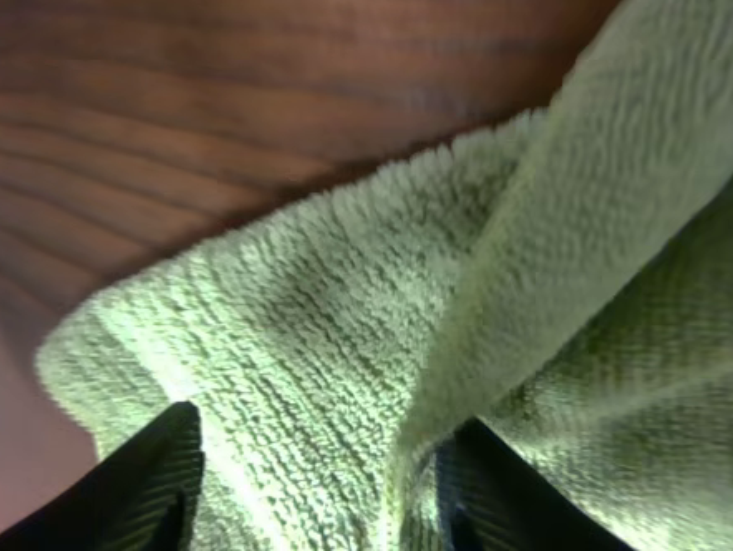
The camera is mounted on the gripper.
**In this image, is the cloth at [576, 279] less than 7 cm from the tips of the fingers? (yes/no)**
yes

